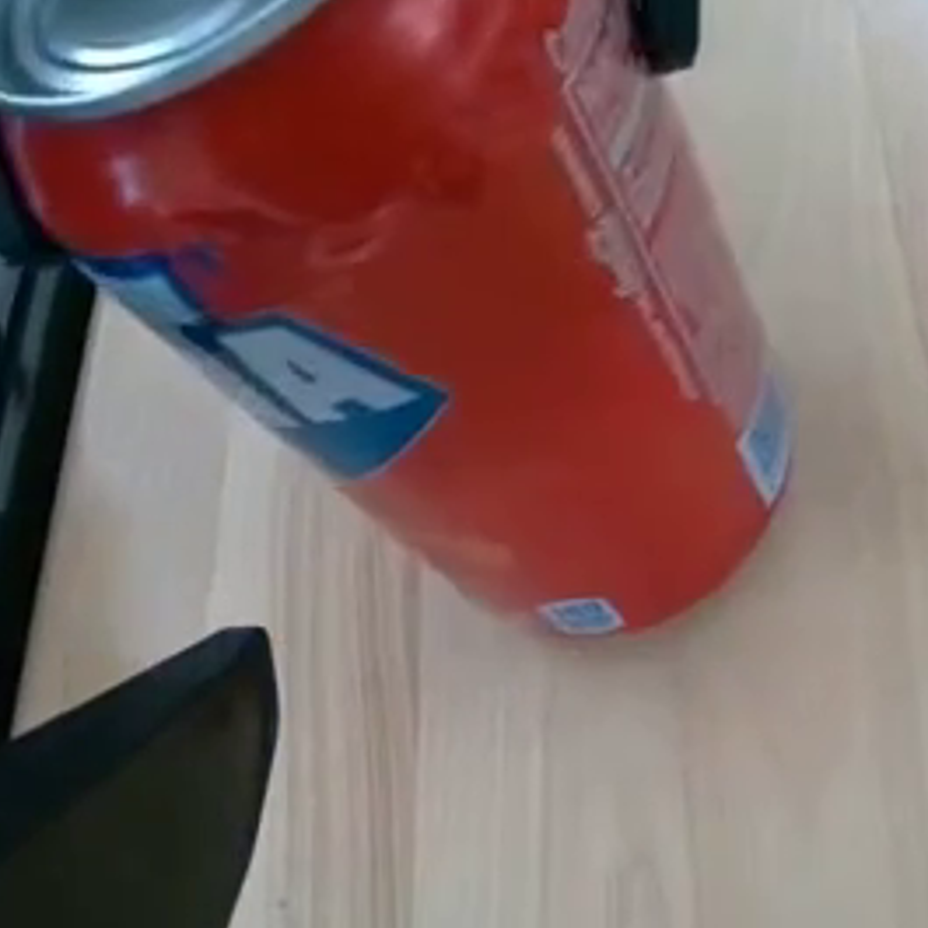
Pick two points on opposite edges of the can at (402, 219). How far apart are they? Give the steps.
True size ≈ 6.1 cm
Endpoints: (144, 319), (674, 115)
Apparent size = √((674 - 144)² + (319 - 115)²) = 568 px
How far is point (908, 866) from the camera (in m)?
0.160
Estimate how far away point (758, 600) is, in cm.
18.4
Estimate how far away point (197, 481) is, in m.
0.242
